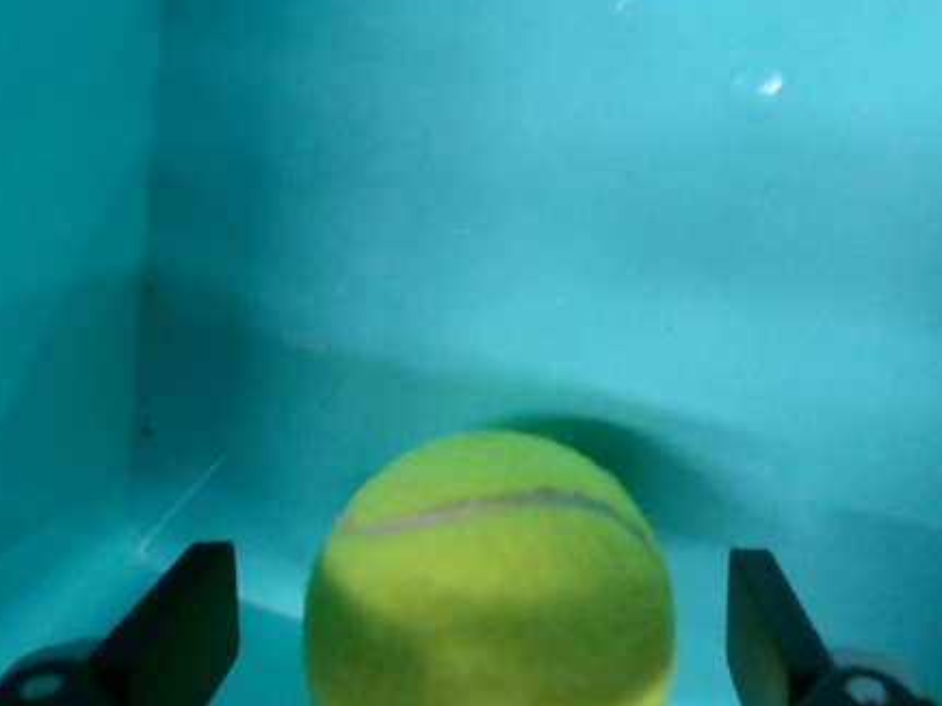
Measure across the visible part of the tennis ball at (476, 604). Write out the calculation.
Physical span ~ 6.2 cm
Edges: (306, 604), (670, 604)
Span in the image = 670 - 306 = 364 px
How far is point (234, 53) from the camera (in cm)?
15.6
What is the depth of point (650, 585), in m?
0.14
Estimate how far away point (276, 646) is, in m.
0.19
